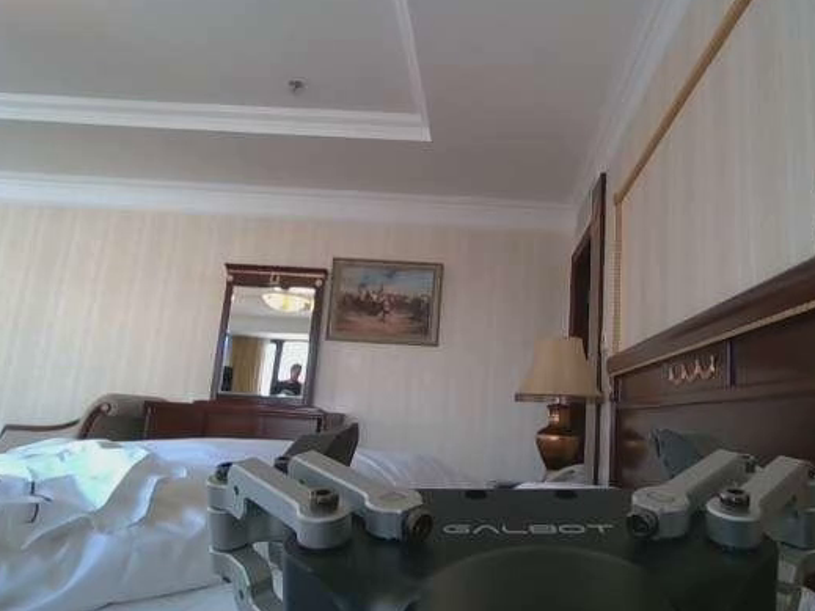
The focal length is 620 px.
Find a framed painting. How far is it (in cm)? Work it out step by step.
Location: (383, 302)
Opposite edges: (330, 298), (438, 305)
Span in the image = sqrt((438 - 330)^2 + (305 - 298)^2) = 108 px
Actual span: about 77.6 cm
Distance = focal length * actual span / span in the image = 620 * 77.6 / 108 = 445.5 cm
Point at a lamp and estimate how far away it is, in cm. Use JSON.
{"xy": [558, 380], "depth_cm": 290.4}
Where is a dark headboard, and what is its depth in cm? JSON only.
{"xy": [809, 368], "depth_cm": 103.5}
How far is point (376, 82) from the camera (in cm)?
325.0
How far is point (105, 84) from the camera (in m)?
3.41
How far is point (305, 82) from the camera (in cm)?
329.1
